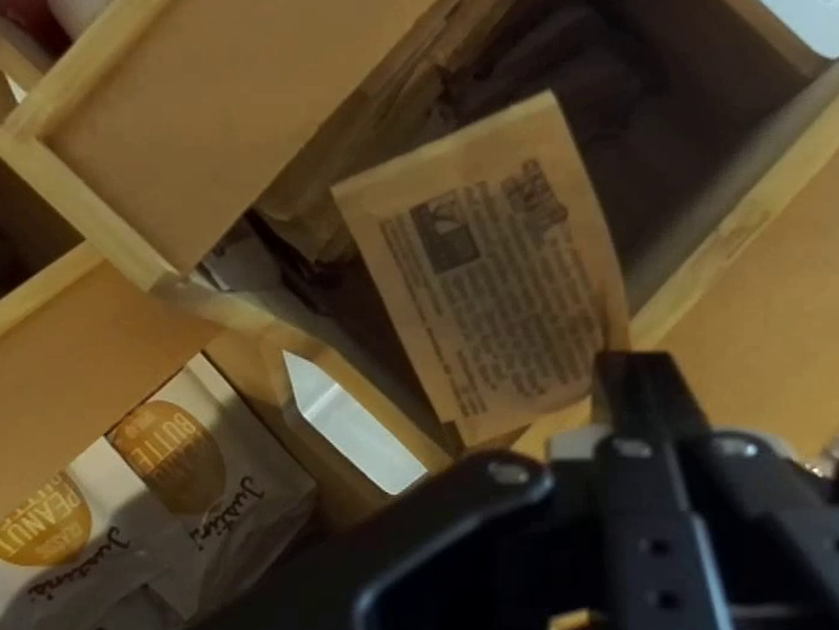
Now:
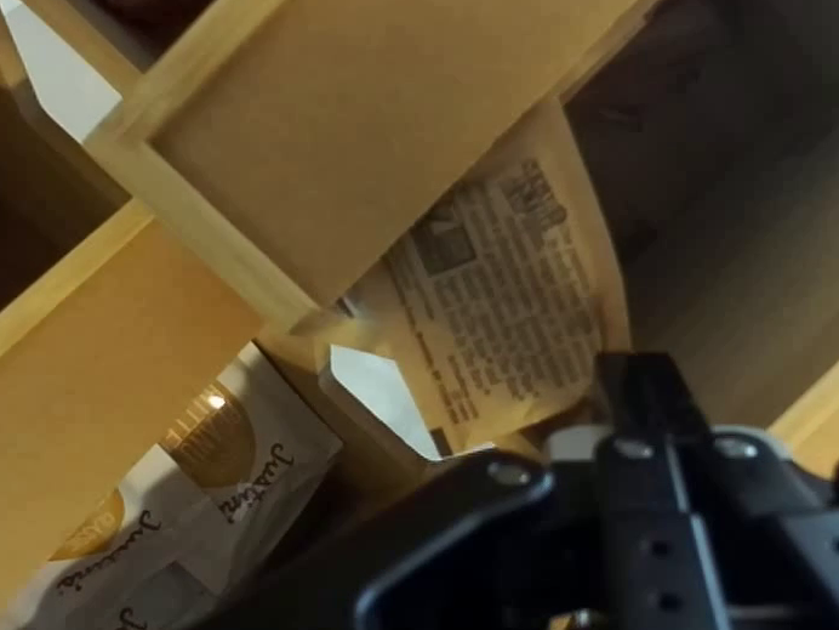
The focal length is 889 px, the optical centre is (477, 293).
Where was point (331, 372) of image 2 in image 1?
[296, 406]
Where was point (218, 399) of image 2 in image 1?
[189, 430]
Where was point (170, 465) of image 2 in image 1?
[140, 488]
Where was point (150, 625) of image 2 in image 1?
out of view
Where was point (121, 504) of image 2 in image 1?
[89, 516]
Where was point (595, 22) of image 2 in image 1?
[399, 23]
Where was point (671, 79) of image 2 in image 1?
[596, 127]
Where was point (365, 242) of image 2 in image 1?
[216, 214]
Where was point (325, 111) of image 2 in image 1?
[183, 108]
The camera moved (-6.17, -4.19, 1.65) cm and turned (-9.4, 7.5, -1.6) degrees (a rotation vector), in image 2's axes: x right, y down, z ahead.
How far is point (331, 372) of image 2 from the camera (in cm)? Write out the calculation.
In image 1: (296, 406)
Lens distortion: small
With the camera's turn undone = (296, 406) rotated by (9.4, -7.5, 1.6) degrees = (171, 254)
Parallax in x = 171 - 331 = -160 px
Pixels from centre = 171 - 477 = -306 px
Depth = (focal length * move right - pixels from centre * move ahead) / parallax = (889 * (-6.17) - (-306) * 1.65) / (-160) = (-5485.13 - (-504.9)) / (-160) = -4980.23 / (-160) = 31.1 cm
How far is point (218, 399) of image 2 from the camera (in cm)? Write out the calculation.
In image 1: (189, 430)
Lens distortion: small
With the camera's turn undone = (189, 430) rotated by (9.4, -7.5, 1.6) degrees = (56, 276)
Parallax in x = 56 - 218 = -162 px
Pixels from centre = 56 - 477 = -421 px
Depth = (focal length * move right - pixels from centre * move ahead) / parallax = (889 * (-6.17) - (-421) * 1.65) / (-162) = (-5485.13 - (-694.65)) / (-162) = -4790.48 / (-162) = 29.6 cm
